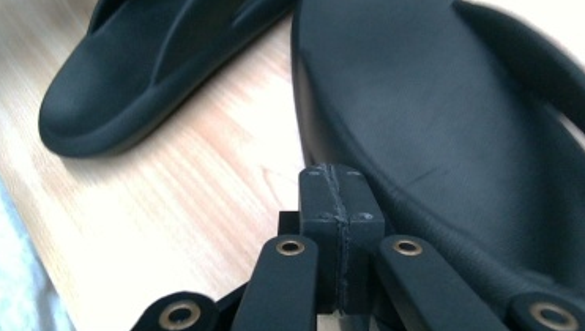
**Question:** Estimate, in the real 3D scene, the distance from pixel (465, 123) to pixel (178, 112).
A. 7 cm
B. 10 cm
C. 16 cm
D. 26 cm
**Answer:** C. 16 cm

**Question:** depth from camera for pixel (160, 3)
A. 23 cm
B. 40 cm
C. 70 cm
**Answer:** A. 23 cm

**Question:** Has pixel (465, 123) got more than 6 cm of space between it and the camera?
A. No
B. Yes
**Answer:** B. Yes

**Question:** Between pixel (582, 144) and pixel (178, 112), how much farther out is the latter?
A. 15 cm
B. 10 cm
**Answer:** B. 10 cm

